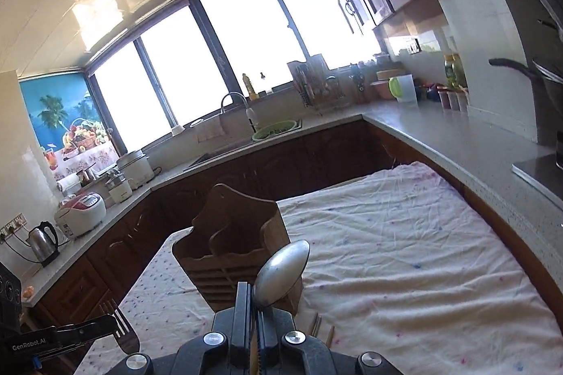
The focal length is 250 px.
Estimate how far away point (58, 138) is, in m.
1.54
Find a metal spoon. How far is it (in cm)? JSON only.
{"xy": [283, 272], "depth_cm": 10.3}
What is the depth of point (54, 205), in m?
1.37
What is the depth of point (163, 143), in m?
2.05
